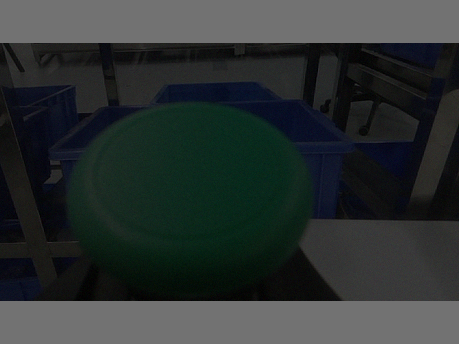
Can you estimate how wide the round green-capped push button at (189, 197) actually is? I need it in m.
0.049 m.
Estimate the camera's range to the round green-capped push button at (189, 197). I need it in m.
0.074 m.
